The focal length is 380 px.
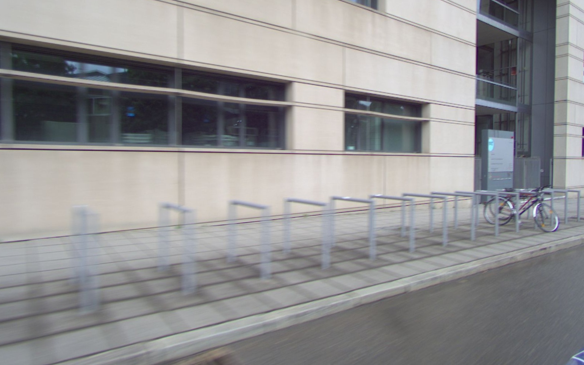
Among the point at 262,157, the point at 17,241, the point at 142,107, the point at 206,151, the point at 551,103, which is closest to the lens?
the point at 17,241

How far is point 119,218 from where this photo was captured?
7.28m

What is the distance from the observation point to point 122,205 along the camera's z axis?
24.0 feet

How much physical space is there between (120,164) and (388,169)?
793cm

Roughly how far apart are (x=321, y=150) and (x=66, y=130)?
6054mm

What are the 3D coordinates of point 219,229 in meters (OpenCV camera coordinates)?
(-1.54, 0.94, 7.92)

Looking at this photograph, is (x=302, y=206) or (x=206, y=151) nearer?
(x=206, y=151)

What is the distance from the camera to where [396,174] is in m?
12.2

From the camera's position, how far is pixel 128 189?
736 centimetres

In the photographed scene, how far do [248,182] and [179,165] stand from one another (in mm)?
1733

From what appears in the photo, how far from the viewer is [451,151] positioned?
46.0ft

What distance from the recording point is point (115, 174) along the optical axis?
23.7 ft

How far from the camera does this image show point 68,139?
721 cm

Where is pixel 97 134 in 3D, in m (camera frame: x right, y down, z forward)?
(-3.95, -0.94, 7.52)

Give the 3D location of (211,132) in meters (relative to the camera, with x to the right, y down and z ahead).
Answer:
(-1.93, -1.16, 8.92)

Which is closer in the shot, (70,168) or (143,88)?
(70,168)

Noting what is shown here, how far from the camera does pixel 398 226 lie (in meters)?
8.97

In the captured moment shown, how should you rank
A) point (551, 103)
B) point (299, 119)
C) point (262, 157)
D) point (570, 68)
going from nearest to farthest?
1. point (262, 157)
2. point (299, 119)
3. point (570, 68)
4. point (551, 103)

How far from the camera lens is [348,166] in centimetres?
1090

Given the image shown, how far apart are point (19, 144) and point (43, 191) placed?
0.85 metres

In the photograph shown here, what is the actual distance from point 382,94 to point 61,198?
9233 millimetres

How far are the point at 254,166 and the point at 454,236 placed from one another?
4636mm

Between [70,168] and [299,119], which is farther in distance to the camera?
[299,119]
